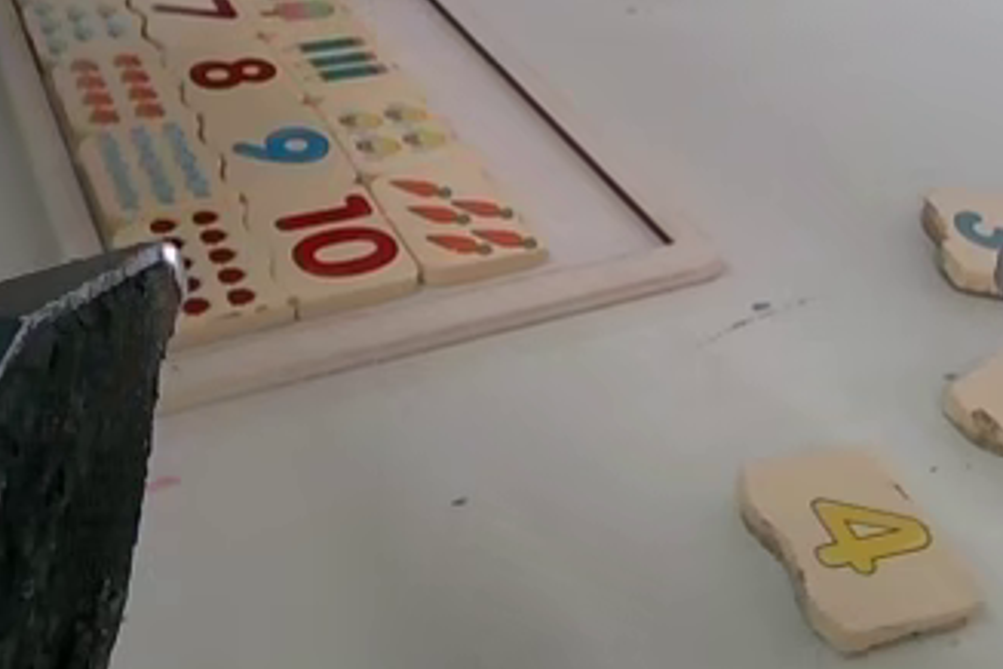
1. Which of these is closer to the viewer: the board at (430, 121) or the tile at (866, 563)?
tile
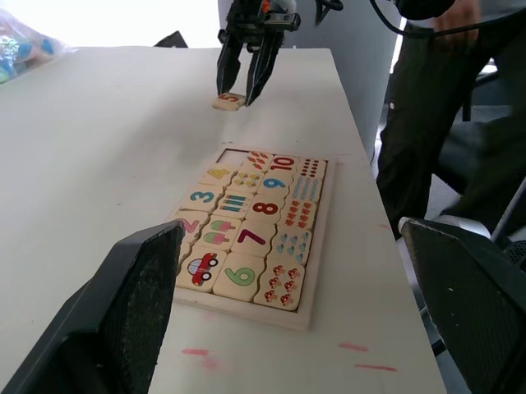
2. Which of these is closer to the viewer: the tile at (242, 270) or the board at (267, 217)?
tile
